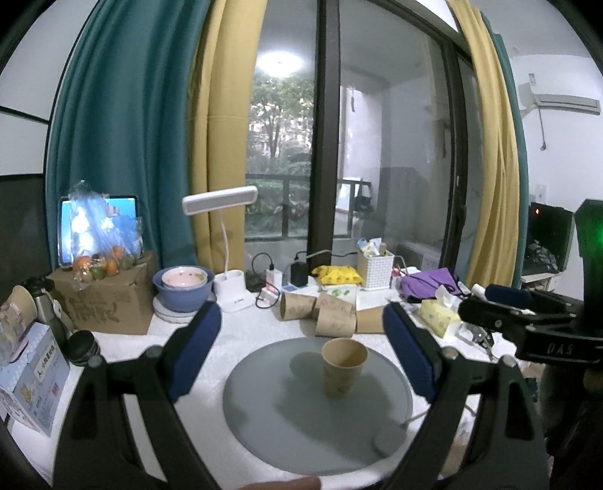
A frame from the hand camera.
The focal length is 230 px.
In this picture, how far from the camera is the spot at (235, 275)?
64.0 cm
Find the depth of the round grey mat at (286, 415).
27.7 cm
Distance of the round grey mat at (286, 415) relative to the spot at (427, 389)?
30.4 cm
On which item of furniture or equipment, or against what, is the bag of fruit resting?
The plastic bag of fruit is resting on a brown cardboard box.
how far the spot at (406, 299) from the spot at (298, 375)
42.8 cm
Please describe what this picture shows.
The picture shows a cluttered table in front of a window with teal and yellow curtains, holding paper cups, a white lamp, boxes and other household items, with dark gripper arms in the foreground.
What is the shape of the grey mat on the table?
The grey mat is round.
